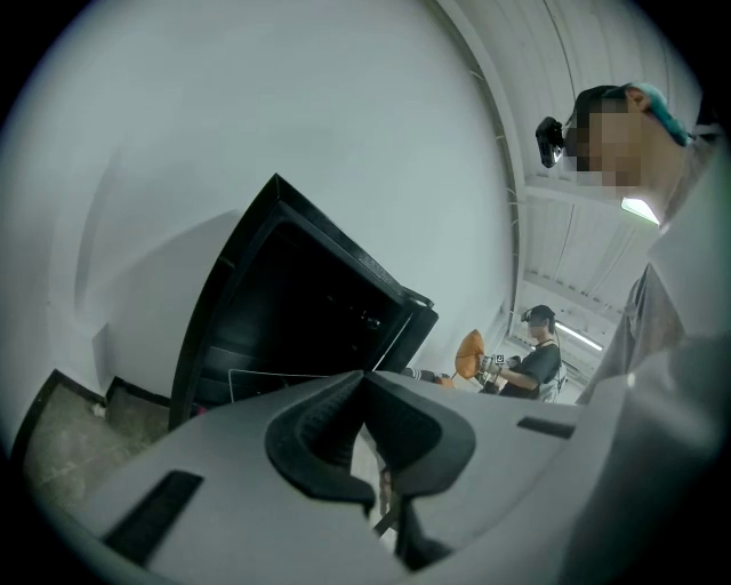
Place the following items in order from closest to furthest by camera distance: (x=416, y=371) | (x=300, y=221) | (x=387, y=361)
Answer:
(x=300, y=221), (x=387, y=361), (x=416, y=371)

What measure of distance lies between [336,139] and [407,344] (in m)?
0.655

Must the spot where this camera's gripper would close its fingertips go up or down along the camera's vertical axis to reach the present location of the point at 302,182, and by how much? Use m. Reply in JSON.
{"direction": "up", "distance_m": 0.392}

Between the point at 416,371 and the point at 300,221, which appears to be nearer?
the point at 300,221

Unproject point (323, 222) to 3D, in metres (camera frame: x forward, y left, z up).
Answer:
(0.203, 0.052, 0.086)

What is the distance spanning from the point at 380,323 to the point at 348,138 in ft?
2.009

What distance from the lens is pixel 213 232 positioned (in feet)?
1.246

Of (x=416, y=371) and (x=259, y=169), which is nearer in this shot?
(x=259, y=169)

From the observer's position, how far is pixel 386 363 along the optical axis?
37.1cm

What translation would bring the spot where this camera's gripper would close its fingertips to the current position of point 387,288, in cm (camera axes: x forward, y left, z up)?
(21.2, -3.4, 5.8)

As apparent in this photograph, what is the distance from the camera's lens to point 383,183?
618mm

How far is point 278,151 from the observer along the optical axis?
38.9 centimetres

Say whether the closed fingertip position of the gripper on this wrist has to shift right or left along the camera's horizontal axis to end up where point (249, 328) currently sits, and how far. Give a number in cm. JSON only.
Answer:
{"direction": "left", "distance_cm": 36.6}

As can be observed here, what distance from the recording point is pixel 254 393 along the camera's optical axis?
1.798ft

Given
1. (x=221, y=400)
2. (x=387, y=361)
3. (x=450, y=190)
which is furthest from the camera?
(x=450, y=190)

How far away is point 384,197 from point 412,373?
1.423m

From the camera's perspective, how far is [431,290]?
3.582 ft

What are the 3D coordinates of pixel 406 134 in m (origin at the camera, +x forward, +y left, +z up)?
(0.574, -0.174, 0.670)

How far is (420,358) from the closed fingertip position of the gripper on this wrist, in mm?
1478

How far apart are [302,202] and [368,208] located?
50.7 cm

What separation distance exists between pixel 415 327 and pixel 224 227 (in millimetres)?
576

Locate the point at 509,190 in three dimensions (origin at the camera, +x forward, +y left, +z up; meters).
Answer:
(1.314, -1.491, 1.042)

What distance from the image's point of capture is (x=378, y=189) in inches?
24.26

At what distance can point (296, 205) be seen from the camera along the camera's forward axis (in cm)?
17.5

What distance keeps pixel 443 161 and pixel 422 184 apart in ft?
0.762

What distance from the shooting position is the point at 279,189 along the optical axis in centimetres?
15.7

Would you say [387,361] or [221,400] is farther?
[221,400]
